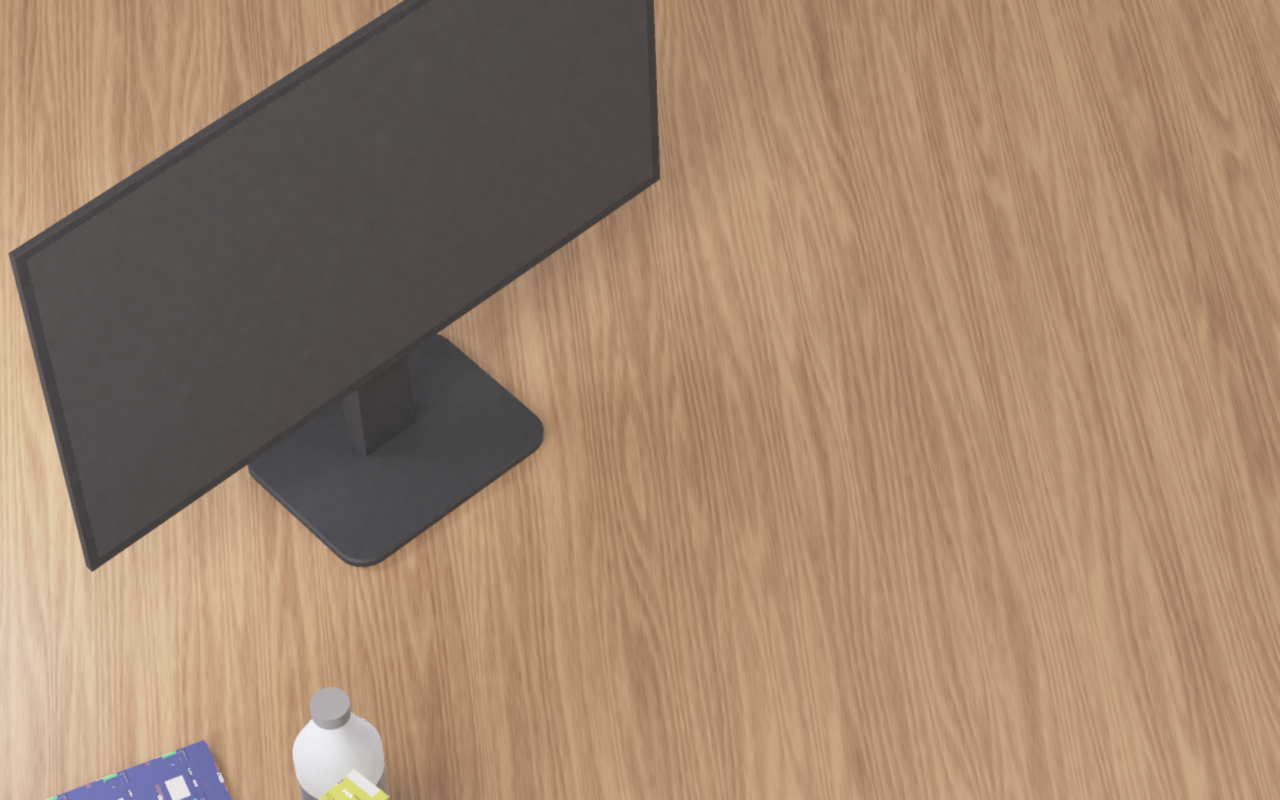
Depth estimate for the monitor @ x=336, y=272, please. (in feet) Number only.
9.5
The spot at pixel x=284, y=63 to the bottle @ x=336, y=746, how far? (in feet) Number only.
3.0
Is the spot at pixel x=284, y=63 more remote from the camera than the spot at pixel x=286, y=84?
Yes
Can you tell me which is farther away, the bottle @ x=336, y=746 or the spot at pixel x=927, y=134?
spot at pixel x=927, y=134
How far into the scene is the spot at pixel x=755, y=696, counting from the camera? (in feet) Number only.
9.7
how far away is the spot at pixel x=338, y=761 from the camera in this shot
(in feet) Number only.
8.9
From the camera, how far is the spot at pixel x=420, y=478? (in feet) Number only.
10.1
